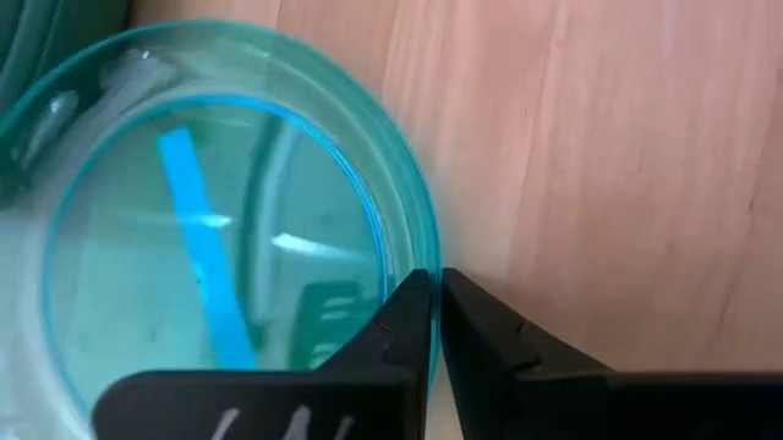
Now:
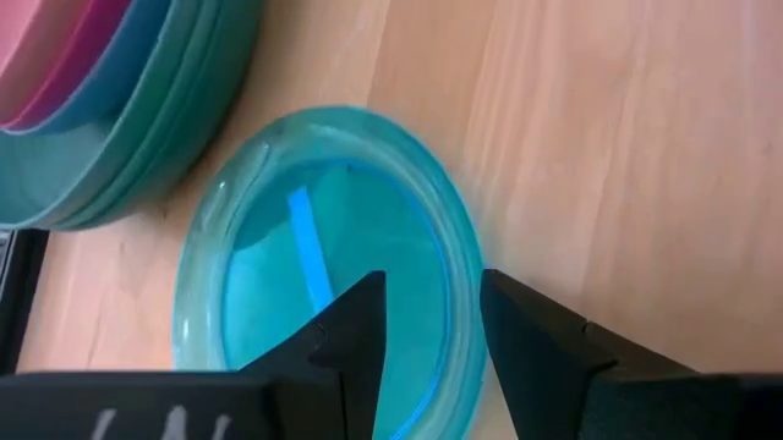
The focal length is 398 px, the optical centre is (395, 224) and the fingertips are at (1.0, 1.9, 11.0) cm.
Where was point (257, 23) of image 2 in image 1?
out of view
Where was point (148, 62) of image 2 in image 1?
out of view
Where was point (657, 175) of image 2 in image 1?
[580, 157]
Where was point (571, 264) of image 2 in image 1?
[496, 248]
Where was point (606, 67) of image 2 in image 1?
[525, 39]
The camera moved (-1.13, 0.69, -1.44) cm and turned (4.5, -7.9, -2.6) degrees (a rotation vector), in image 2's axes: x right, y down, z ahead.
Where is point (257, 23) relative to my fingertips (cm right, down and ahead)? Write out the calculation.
In image 1: out of view, so can't triangulate
Depth ≈ 19.9 cm
Right of the camera = (x - centre x) × depth / focal length = (257 - 395) × 19.9 / 398 = -6.9 cm
Down from the camera = (y - centre y) × depth / focal length = (23 - 224) × 19.9 / 398 = -10.0 cm
Offset = (right, down, depth) - fingertips = (-6.9, -10.0, 19.9) - (1.0, 1.9, 11.0) = (-7.9, -11.9, 8.9) cm
Between the fingers? no
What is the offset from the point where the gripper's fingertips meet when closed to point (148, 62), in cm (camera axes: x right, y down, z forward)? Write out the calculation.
In image 1: out of view, so can't triangulate
Depth ≈ 15.5 cm
Right of the camera = (x - centre x) × depth / focal length = (148 - 395) × 15.5 / 398 = -9.6 cm
Down from the camera = (y - centre y) × depth / focal length = (62 - 224) × 15.5 / 398 = -6.3 cm
Offset = (right, down, depth) - fingertips = (-9.6, -6.3, 15.5) - (1.0, 1.9, 11.0) = (-10.6, -8.2, 4.5) cm
Between the fingers? no
